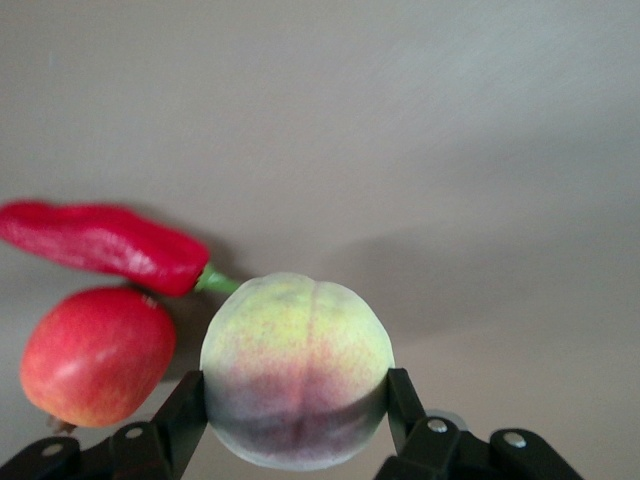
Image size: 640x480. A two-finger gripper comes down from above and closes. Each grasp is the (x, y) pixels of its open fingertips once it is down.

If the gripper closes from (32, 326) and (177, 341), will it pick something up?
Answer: Yes

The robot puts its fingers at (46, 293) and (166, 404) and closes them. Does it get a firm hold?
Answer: Yes

